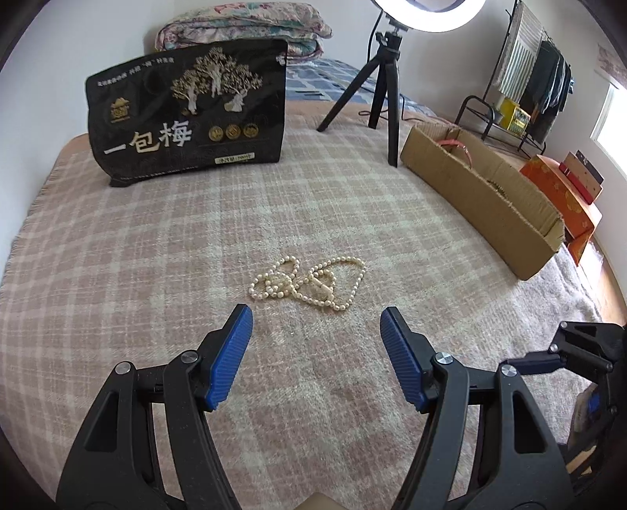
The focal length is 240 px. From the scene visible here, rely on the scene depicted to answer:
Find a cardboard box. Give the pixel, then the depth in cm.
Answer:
(482, 195), 22.8 cm

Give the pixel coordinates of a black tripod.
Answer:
[382, 79]

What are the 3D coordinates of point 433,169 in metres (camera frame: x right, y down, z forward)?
(0.158, -0.103, 0.281)

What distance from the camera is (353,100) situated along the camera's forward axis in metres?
0.559

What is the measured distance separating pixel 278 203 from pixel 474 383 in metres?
0.216

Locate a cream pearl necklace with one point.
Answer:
(309, 283)

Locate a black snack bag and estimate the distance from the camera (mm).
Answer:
(188,105), 199 mm

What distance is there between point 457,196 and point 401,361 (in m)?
0.260

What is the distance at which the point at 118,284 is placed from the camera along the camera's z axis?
0.490 ft

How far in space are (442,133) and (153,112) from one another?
427 mm

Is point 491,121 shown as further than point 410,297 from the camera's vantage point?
Yes

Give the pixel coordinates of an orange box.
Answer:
(564,195)

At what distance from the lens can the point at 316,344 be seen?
154mm

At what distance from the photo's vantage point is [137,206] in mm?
204

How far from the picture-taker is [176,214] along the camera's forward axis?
0.671ft

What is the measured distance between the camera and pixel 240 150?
0.250 meters

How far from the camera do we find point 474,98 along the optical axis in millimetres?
1391

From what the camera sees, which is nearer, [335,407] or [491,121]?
[335,407]

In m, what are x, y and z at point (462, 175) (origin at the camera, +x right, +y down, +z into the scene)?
(0.178, -0.086, 0.242)

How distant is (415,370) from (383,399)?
3.43 inches

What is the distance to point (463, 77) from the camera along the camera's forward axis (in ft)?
4.679

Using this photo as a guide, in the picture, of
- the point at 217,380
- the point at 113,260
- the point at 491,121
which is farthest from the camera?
the point at 491,121

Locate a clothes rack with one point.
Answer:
(525,79)
